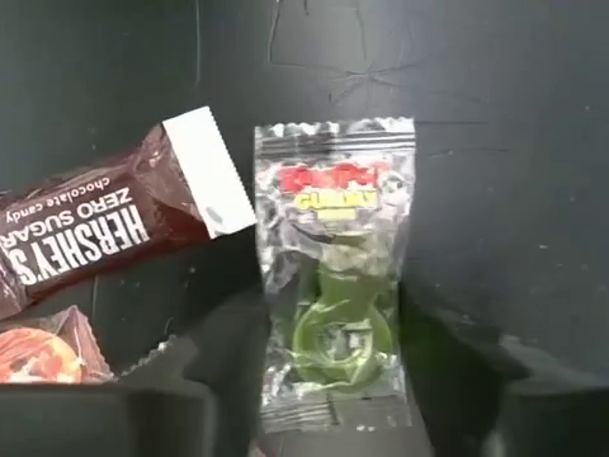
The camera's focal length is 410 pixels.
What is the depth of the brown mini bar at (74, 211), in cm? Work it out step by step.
True size: about 2.5 cm
Endpoints: (61, 174), (97, 273)
Size in the image = sqrt((97 - 61)^2 + (273 - 174)^2) = 105 px
Depth = focal length * true size / size in the image = 410 * 2.5 / 105 = 9.8 cm
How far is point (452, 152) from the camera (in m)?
0.101
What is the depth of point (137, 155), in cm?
9.5
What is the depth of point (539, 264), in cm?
10.5
